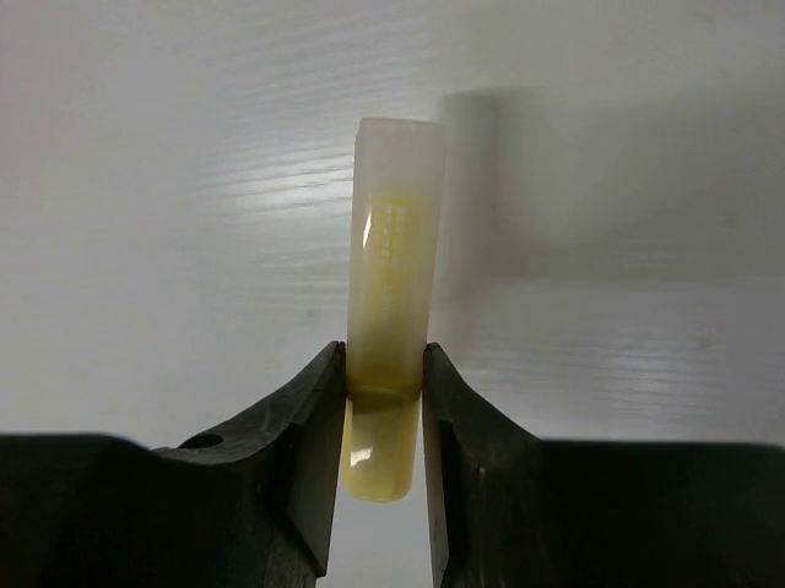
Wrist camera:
1. What's the z-distance of the yellow highlighter from the camera? Report lengths in cm.
12.5
2. wondering how long the yellow highlighter is
Report lengths in cm.
11.3
3. What would you say the width of the yellow highlighter is? Report lengths in cm.
2.2
